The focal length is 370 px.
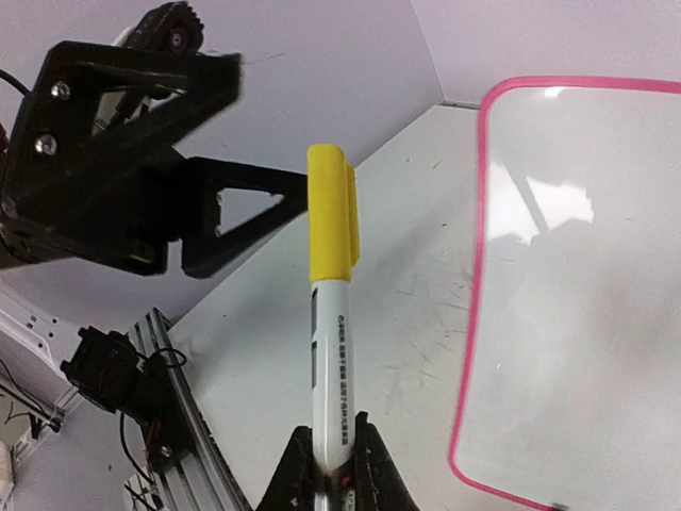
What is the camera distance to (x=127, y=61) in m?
0.088

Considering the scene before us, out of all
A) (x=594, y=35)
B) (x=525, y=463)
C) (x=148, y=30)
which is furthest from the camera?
(x=594, y=35)

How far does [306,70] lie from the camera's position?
574 mm

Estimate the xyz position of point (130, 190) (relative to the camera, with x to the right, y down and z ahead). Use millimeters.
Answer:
(-92, -30, 148)

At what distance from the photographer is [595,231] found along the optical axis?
153 mm

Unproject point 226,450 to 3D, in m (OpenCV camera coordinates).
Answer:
(-0.123, 0.225, 0.371)

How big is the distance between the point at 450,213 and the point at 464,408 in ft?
1.048

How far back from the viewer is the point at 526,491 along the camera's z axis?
0.654 ft

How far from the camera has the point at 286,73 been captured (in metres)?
0.558

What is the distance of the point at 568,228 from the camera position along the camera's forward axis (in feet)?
0.531

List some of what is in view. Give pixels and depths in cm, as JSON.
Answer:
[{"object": "yellow cap", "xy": [331, 229], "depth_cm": 9.6}]

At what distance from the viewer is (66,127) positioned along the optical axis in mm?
89

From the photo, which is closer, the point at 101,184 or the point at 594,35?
the point at 101,184

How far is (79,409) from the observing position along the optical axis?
0.517m

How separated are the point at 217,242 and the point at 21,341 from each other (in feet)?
1.081

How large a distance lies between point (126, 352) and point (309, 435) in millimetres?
388

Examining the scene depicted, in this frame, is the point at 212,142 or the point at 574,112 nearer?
the point at 574,112

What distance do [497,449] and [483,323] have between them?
3.78 inches
